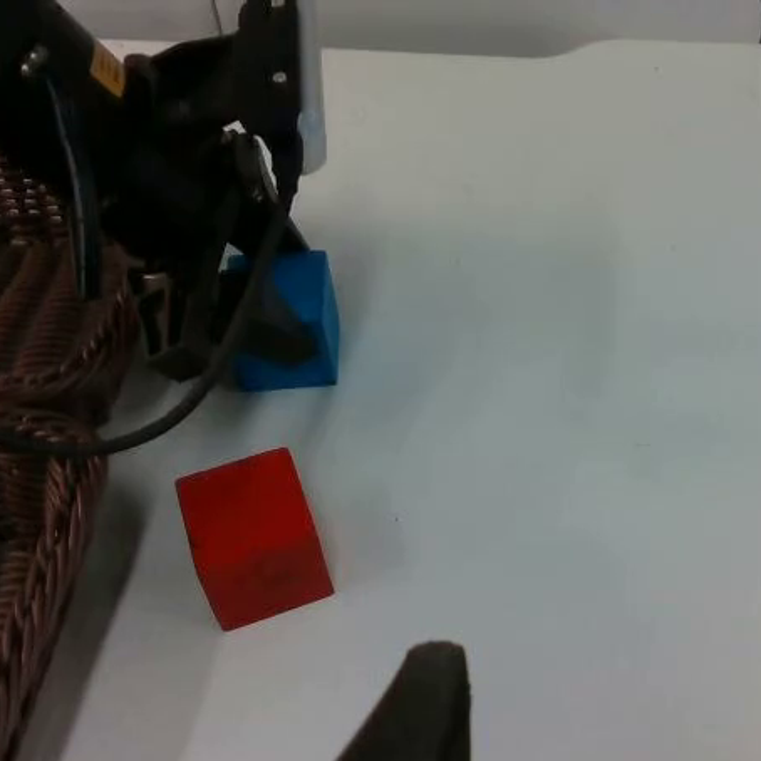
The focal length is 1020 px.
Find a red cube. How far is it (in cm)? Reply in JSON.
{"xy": [252, 537], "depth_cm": 40.1}
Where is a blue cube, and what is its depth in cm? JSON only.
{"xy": [307, 320], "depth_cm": 48.2}
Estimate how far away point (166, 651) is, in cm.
42.4
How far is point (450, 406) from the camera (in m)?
0.508
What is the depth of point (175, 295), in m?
0.428
